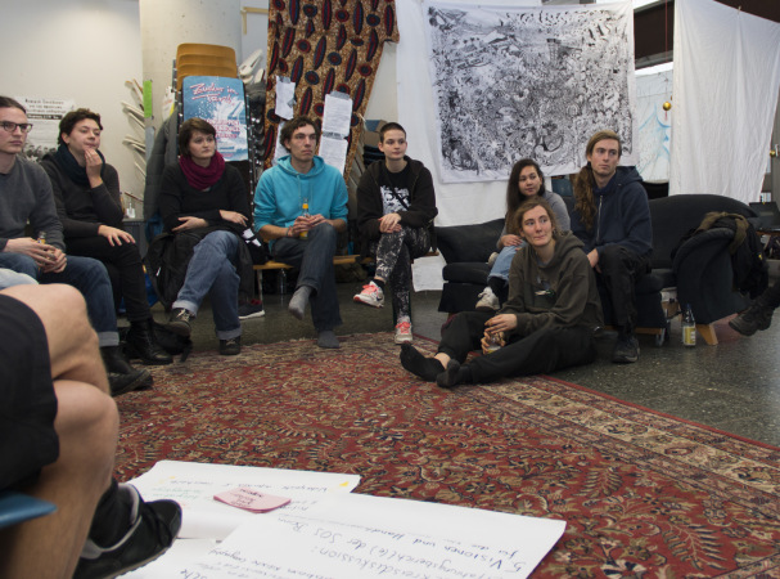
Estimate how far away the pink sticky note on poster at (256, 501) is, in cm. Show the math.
Opposite edges: (213, 496), (291, 501)
Real span ≈ 17.1 cm
Span in pixels = sqrt((291 - 213)^2 + (501 - 496)^2) = 78 px
Focal length ≈ 690 px
Depth = focal length * real span / span in pixels = 690 * 17.1 / 78 = 151.3 cm
